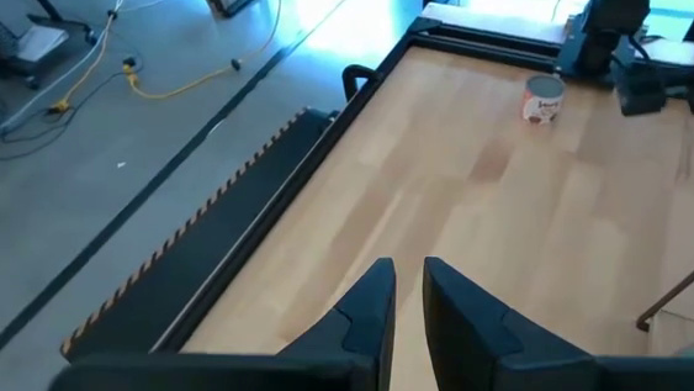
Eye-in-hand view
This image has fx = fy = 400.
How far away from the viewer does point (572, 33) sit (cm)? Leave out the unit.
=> 77
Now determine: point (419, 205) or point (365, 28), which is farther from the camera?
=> point (365, 28)
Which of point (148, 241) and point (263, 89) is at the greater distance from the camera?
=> point (263, 89)
